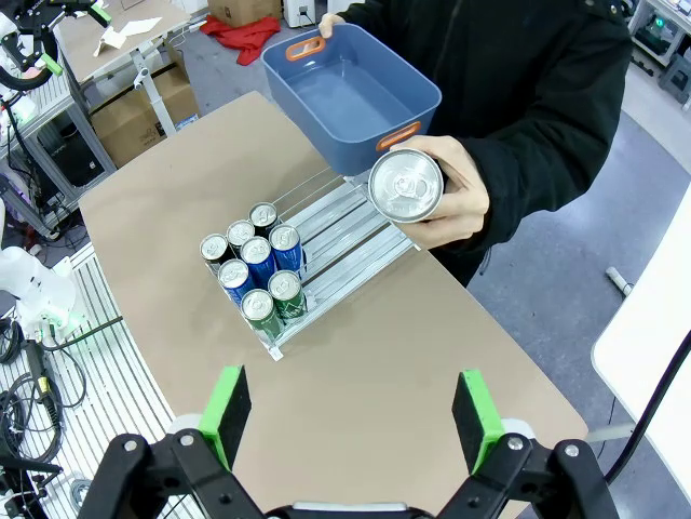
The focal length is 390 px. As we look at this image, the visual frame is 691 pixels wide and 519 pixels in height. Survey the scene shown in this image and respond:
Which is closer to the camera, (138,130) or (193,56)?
(138,130)

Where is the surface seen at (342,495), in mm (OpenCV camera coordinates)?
(-2, 388, 589)

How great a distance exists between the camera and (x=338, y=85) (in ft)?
2.177

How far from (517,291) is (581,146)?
1328 mm

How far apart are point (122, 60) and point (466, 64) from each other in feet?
6.962

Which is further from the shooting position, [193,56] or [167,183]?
[193,56]

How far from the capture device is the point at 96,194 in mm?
877

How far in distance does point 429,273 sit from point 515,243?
1.276 m

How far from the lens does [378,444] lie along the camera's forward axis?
0.628 m

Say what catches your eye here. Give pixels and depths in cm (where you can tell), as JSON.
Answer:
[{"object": "bin", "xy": [346, 97], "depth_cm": 65.0}, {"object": "held can", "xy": [405, 187]}, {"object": "dispenser", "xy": [351, 231], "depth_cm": 80.9}]

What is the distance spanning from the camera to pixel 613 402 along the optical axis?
1.464 metres

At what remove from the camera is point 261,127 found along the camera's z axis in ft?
3.141

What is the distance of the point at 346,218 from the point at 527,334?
123.8 centimetres

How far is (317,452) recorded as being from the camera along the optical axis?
623 mm

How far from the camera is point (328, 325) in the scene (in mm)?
724

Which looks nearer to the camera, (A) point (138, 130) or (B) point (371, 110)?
(B) point (371, 110)

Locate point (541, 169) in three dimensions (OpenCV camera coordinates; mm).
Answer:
(276, -139, 485)

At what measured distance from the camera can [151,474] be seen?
8.6cm
